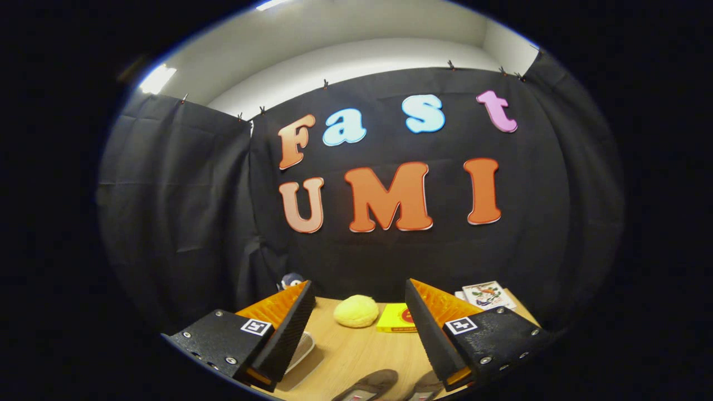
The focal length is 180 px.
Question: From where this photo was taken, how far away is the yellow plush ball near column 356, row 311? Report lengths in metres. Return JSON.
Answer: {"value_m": 0.526}

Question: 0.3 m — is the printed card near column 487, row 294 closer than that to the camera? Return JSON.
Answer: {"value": false}

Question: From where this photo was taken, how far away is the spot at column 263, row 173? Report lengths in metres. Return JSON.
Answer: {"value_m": 1.012}

